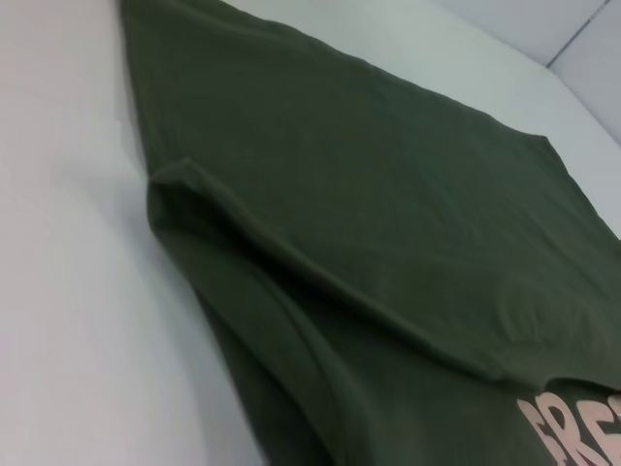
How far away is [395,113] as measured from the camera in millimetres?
499

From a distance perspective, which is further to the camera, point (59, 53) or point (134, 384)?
point (59, 53)

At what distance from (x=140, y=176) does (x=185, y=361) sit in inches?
3.94

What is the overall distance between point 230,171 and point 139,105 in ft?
0.194

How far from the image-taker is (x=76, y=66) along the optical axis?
0.311m

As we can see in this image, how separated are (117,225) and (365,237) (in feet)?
0.472

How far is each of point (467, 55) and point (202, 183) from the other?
624 millimetres

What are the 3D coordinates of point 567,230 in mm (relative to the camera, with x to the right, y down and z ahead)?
(237, -5, 537)

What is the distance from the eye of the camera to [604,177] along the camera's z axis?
2.478 feet

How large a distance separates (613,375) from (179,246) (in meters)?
0.297

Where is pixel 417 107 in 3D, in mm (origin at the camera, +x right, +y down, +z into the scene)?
(104, -118, 541)

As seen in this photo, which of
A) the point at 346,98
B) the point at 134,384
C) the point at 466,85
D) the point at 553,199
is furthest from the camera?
the point at 466,85

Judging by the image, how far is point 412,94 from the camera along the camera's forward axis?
556 millimetres

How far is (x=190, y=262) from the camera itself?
25.2cm

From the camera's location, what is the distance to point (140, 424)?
7.67 inches

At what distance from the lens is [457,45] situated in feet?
2.661

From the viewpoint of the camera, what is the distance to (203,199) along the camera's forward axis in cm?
27.2

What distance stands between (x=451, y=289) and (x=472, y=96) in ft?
1.291

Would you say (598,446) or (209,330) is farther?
(598,446)

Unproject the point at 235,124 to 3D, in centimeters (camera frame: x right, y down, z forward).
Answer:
(-4.0, -6.6, 34.8)

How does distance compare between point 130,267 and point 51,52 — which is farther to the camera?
point 51,52

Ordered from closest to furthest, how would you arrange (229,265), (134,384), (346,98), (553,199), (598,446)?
(134,384)
(229,265)
(598,446)
(346,98)
(553,199)

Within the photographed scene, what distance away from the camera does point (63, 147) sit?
0.868 feet
